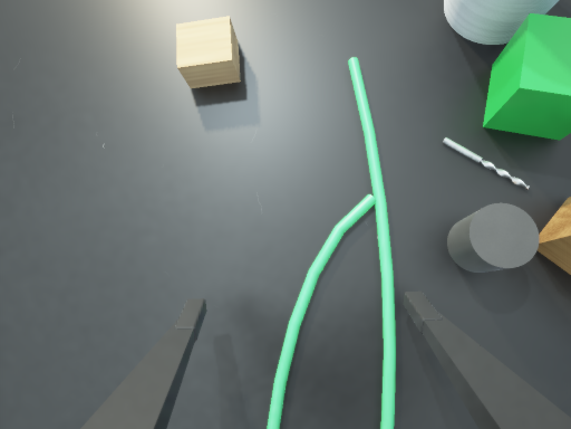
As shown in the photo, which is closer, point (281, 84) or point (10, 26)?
point (281, 84)

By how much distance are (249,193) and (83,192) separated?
10.2cm

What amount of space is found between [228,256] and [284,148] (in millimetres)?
70

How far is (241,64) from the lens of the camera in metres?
0.229

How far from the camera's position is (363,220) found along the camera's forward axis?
19.9 centimetres

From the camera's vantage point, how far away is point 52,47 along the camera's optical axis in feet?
0.810

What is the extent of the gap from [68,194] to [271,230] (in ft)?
0.415

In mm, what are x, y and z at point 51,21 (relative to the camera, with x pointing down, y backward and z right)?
(-132, -252, -160)

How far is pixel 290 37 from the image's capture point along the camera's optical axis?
0.229m

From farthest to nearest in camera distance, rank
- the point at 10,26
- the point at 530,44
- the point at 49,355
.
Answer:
1. the point at 10,26
2. the point at 49,355
3. the point at 530,44

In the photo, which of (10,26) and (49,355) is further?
(10,26)

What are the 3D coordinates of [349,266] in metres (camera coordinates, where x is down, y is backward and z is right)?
(0.028, -0.195, 0.034)

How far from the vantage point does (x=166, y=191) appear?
8.48 inches

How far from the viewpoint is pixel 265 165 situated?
0.696 feet

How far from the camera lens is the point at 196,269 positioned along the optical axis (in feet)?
0.667

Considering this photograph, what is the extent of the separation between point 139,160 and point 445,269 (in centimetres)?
18.4

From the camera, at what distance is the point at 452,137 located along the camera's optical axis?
20.4 centimetres
